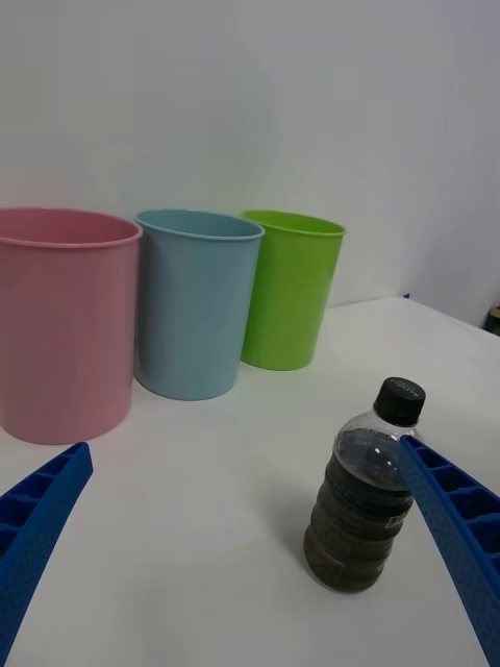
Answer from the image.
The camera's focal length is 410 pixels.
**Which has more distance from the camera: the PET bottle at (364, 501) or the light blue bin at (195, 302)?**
the light blue bin

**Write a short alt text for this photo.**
Three colourful bins and a bottle between gripper fingers

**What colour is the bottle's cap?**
Black

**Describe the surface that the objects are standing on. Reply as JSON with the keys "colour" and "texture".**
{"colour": "white", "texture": "smooth"}

